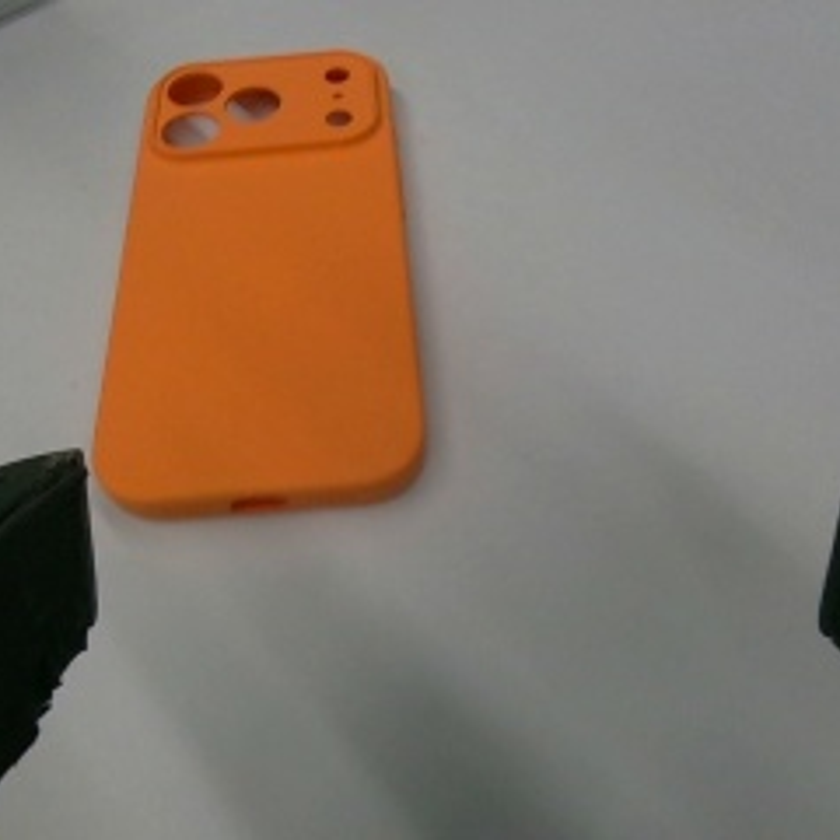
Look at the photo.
Question: Determine whether the case located at (264, 292) is wider than 5 cm.
Answer: yes

